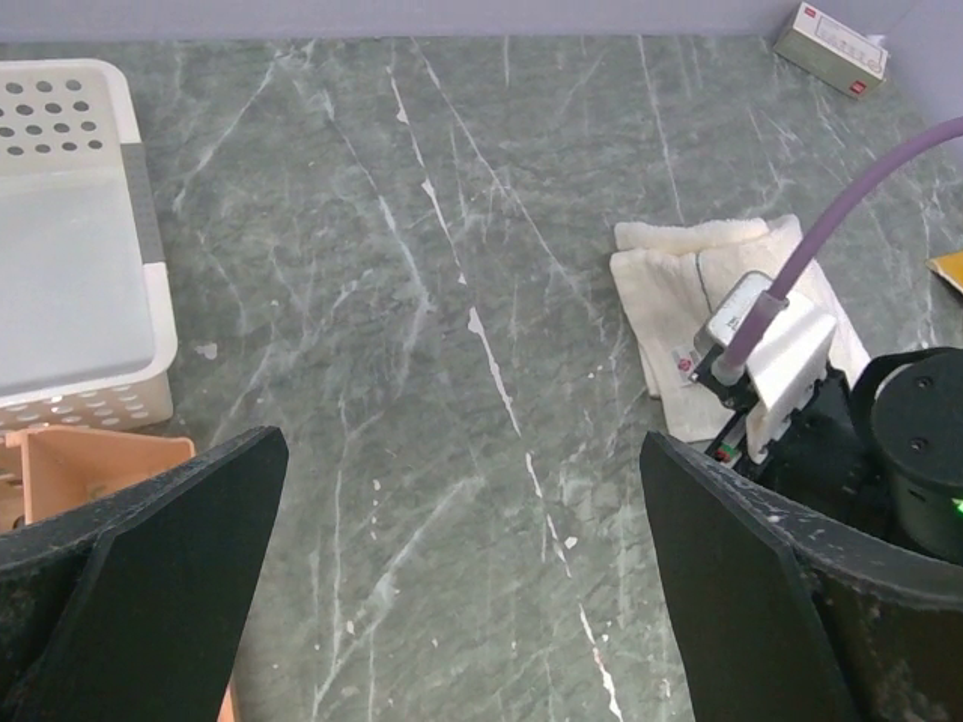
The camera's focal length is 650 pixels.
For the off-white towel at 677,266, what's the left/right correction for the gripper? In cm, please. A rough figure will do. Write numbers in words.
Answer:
right by fifteen centimetres
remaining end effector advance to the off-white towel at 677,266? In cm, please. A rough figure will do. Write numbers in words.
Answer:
thirty centimetres
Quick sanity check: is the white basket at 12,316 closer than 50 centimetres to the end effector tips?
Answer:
yes
